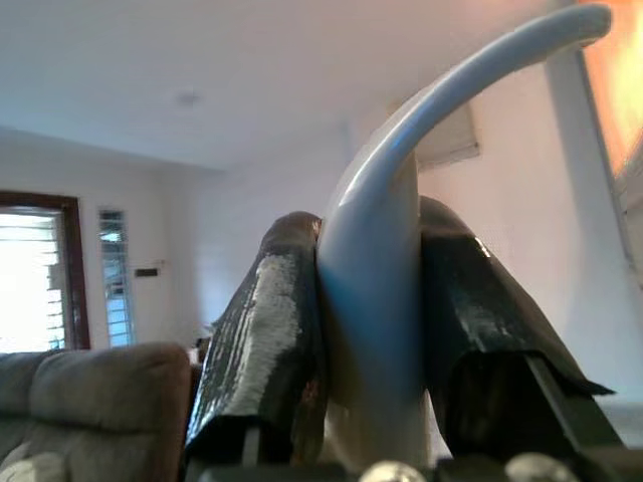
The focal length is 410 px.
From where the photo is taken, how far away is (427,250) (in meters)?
0.070

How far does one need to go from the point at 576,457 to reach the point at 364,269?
0.048 meters

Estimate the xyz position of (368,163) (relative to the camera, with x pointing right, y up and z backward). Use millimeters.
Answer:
(7, 12, -65)

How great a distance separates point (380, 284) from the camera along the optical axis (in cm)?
6.7

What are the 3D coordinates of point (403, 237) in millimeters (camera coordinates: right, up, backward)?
(13, 0, -67)

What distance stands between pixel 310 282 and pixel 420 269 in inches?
0.74

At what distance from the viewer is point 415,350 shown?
70 mm

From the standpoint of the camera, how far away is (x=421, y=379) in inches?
2.83

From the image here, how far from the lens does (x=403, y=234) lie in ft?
0.219

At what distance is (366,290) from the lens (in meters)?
0.067

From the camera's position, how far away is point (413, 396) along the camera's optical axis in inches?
2.86

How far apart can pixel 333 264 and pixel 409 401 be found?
0.029 meters

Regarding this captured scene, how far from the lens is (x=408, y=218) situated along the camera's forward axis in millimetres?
67

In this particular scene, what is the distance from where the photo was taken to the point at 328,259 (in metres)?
0.068

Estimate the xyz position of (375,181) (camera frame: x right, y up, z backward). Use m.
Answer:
(0.008, 0.009, -0.064)
